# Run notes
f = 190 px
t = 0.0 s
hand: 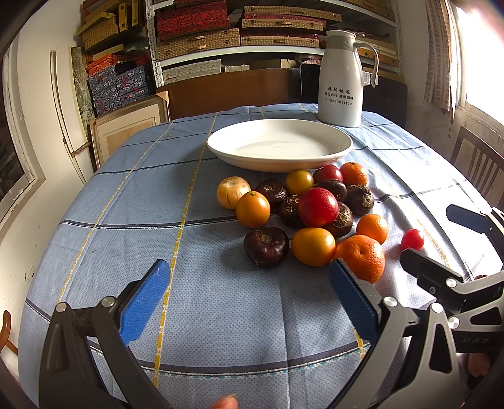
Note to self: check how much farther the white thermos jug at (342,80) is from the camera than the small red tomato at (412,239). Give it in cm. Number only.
24.8
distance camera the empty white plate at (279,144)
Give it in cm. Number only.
36.9
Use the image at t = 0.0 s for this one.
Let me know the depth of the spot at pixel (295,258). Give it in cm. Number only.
17.6
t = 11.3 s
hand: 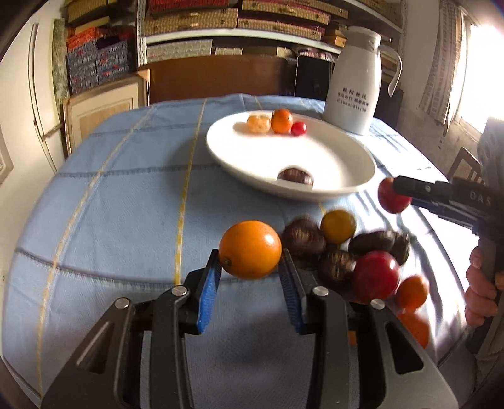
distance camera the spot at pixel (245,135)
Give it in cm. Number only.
31.7
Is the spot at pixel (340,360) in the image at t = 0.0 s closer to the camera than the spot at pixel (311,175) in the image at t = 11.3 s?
Yes
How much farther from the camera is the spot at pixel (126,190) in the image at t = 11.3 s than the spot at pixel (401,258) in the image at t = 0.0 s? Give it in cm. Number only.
11.3
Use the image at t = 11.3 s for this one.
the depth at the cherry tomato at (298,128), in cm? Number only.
32.6
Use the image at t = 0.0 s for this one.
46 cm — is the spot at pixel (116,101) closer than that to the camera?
No
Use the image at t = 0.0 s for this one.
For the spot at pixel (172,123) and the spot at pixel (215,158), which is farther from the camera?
spot at pixel (172,123)
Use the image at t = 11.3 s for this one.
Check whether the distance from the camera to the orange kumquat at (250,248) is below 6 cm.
No
